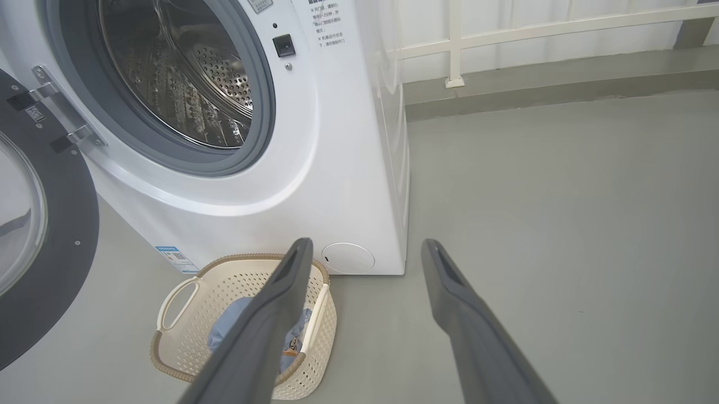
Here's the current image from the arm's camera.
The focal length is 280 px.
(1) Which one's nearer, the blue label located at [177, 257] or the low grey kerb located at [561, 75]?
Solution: the blue label
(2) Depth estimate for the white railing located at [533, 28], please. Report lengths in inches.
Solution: 34.1 in
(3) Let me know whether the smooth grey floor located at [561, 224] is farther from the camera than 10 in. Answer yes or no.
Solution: yes
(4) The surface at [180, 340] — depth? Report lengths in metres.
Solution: 0.459 m
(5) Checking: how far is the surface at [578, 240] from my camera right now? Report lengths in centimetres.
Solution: 52.4 cm
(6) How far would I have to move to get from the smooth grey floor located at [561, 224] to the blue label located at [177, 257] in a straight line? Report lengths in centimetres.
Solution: 83.9 cm
